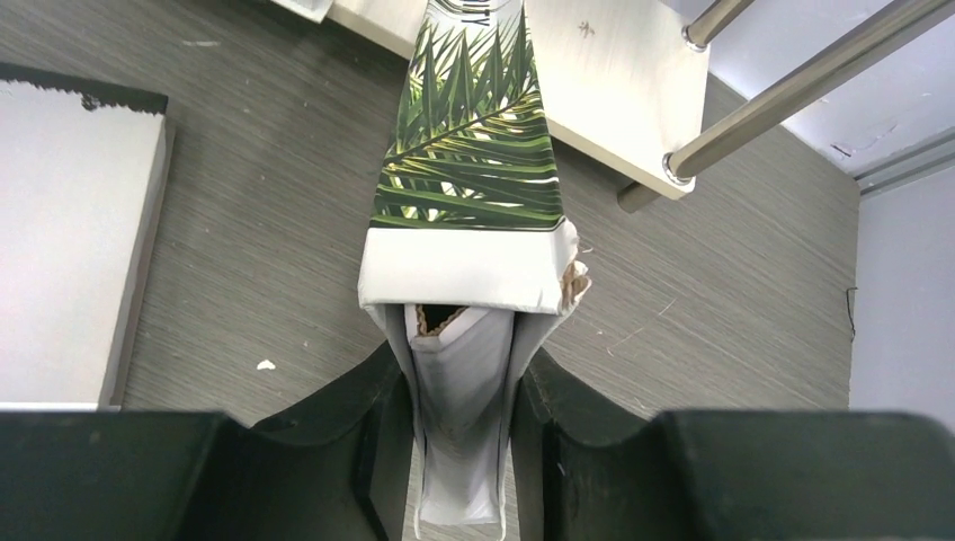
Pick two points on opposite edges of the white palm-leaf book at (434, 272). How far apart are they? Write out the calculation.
Physical size: about 4.3 cm
Edge pixels: (358, 291), (577, 238)
Apparent size = sqrt((577 - 358)^2 + (291 - 238)^2) = 225 px
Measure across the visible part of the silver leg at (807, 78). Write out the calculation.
Physical size: about 2.2 cm
Edge pixels: (800, 66), (819, 97)
Apparent size = sqrt((819 - 800)^2 + (97 - 66)^2) = 36 px
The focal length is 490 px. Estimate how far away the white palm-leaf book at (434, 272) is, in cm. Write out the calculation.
Depth = focal length * physical size / apparent size = 490 * 4.3 / 225 = 9.4 cm
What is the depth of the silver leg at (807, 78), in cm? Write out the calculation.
Depth = focal length * physical size / apparent size = 490 * 2.2 / 36 = 29.9 cm
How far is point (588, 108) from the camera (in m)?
0.39
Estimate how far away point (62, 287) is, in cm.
24.7
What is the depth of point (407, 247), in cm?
9.2
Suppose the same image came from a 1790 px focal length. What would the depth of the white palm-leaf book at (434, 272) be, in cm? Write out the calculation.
Depth = focal length * physical size / apparent size = 1790 * 4.3 / 225 = 34.2 cm
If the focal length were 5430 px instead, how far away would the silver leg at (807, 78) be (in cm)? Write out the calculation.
Depth = focal length * physical size / apparent size = 5430 * 2.2 / 36 = 331.8 cm
